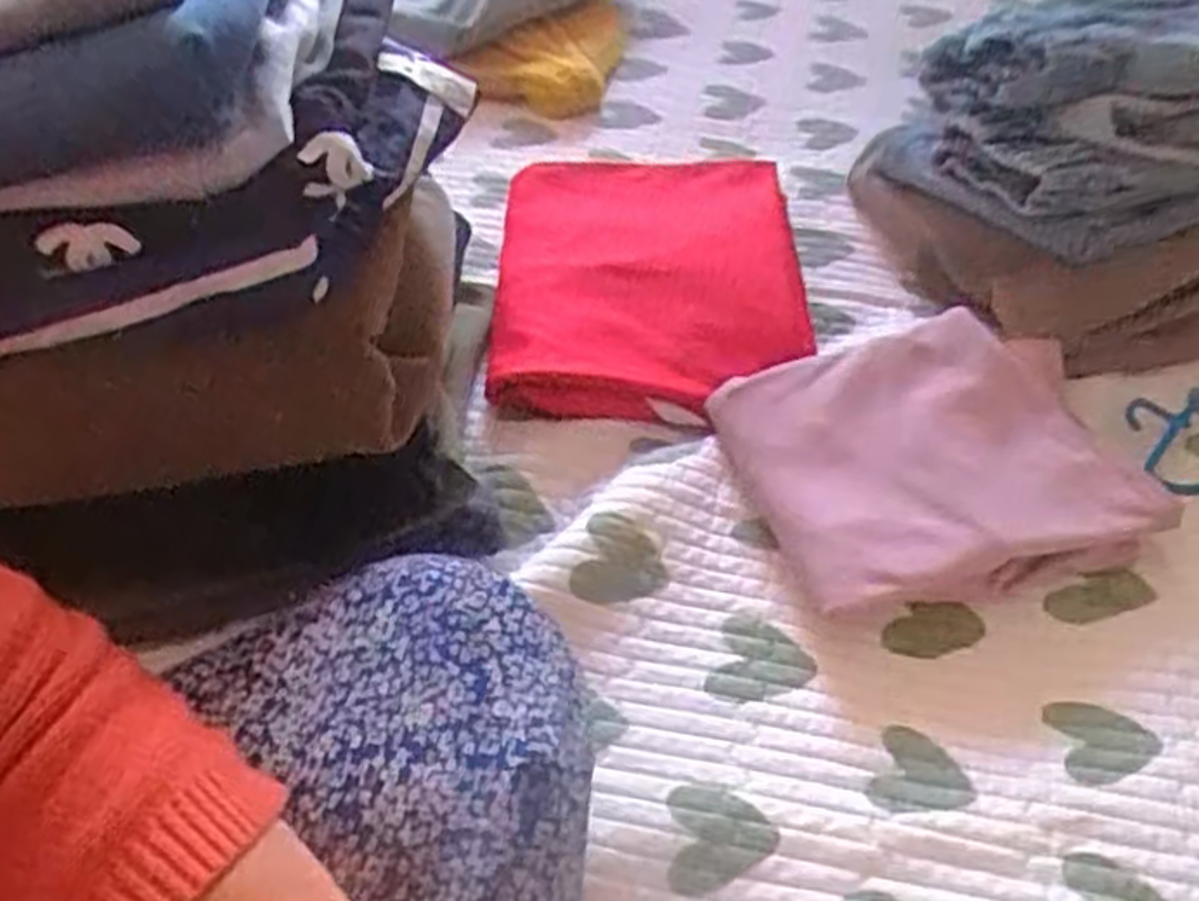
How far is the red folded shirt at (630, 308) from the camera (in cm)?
69.2
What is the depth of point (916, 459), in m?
0.554
